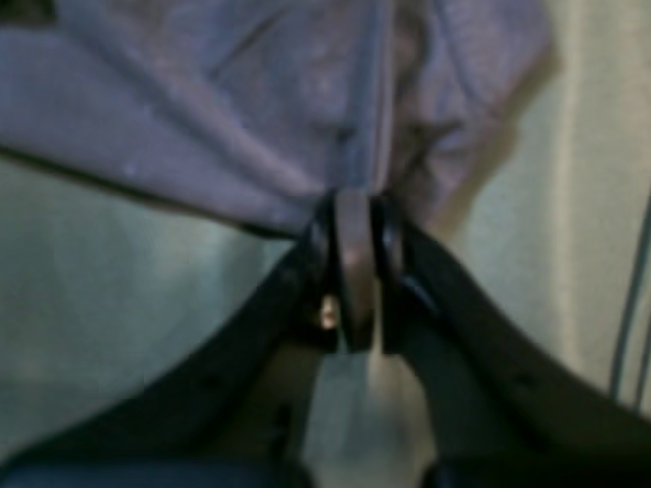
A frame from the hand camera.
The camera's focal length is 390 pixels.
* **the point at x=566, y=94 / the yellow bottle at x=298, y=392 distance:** Not found.
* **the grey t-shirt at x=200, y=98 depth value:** 12.3 centimetres.
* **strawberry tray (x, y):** Strawberry tray not visible.
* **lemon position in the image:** Not visible.
